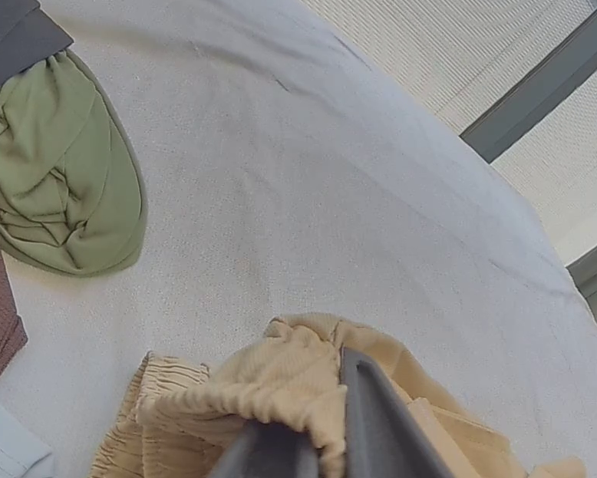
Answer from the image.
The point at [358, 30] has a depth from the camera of 115.4 centimeters.
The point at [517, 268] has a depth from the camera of 77.6 centimeters.
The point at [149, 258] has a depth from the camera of 24.7 centimeters.
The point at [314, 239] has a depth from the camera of 37.0 centimeters.
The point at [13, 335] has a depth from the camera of 16.3 centimeters.
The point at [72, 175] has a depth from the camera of 20.1 centimeters.
